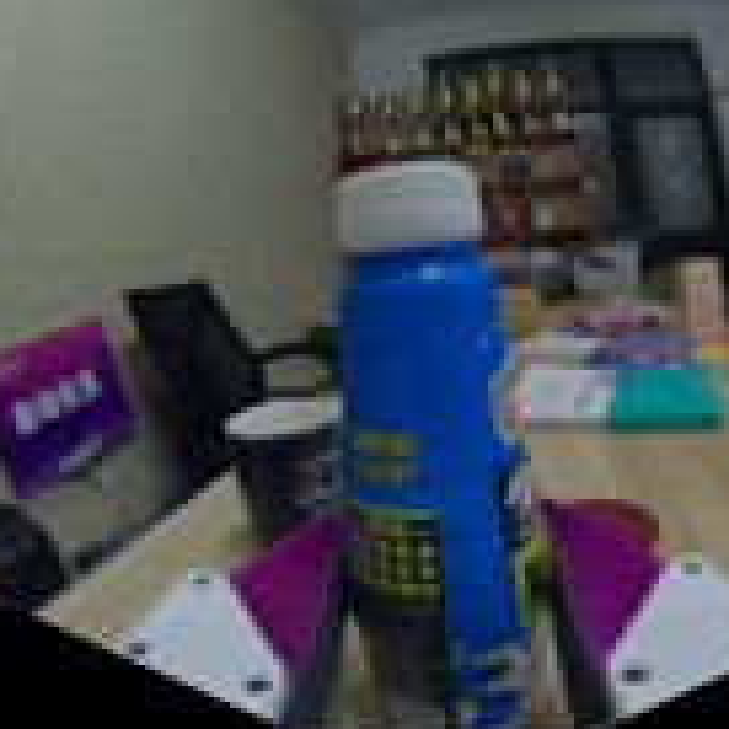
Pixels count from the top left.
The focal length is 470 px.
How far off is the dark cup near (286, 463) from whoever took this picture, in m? It's roughly 0.282 metres from the lens.
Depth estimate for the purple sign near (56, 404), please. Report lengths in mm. 1284 millimetres.
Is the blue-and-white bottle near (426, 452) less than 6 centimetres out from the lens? no
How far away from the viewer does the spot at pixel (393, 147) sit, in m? 3.315 metres or so.
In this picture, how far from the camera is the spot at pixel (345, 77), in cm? Roughly 350.4 centimetres from the viewpoint.
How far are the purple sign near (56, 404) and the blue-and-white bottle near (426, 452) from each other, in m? 1.584 metres or so.
